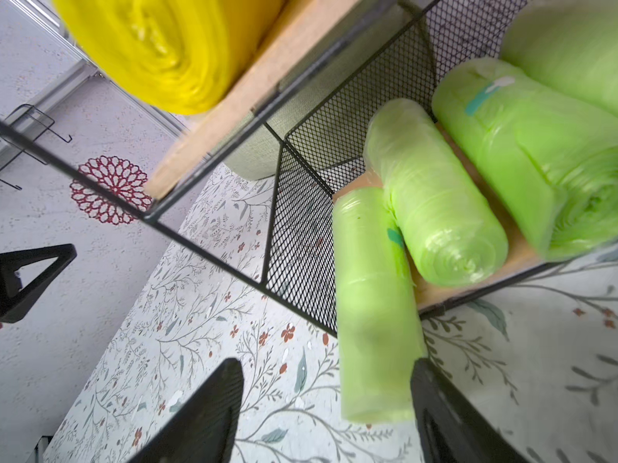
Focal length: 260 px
point column 497, row 290 distance to camera = 149 millimetres.
point column 216, row 36 distance to camera = 71 millimetres.
point column 574, row 373 distance to camera = 115 millimetres.
point column 151, row 92 distance to camera = 84 millimetres.
point column 186, row 423 distance to camera = 69 millimetres.
point column 263, row 50 distance to camera = 80 millimetres.
point column 340, row 39 camera distance = 71 millimetres.
Distance (point column 340, row 39, point column 497, row 290) = 155 millimetres.
